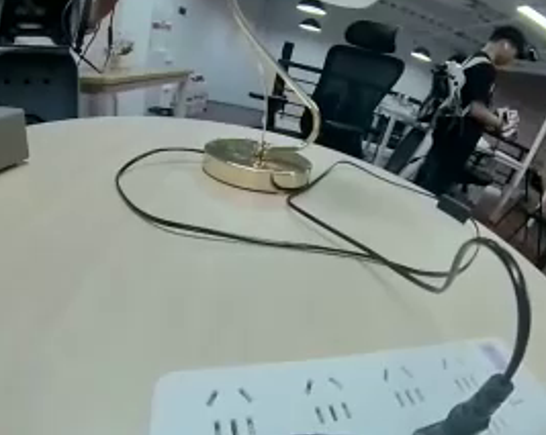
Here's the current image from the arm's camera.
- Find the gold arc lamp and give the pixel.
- column 256, row 166
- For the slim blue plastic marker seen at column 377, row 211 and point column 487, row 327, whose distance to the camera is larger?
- I can't tell, because I don't see any slim blue plastic marker.
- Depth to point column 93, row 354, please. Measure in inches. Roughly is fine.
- 5in from the camera.
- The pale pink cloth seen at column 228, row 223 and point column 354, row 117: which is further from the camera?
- The camera can't see the pale pink cloth from here.
